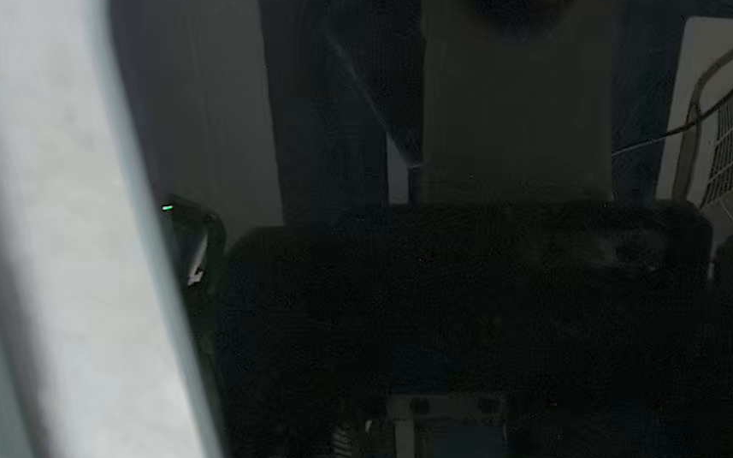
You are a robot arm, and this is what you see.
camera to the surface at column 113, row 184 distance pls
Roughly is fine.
0.08 m
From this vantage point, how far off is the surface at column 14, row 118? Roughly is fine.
0.08 m
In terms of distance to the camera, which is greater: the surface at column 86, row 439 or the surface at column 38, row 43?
the surface at column 86, row 439
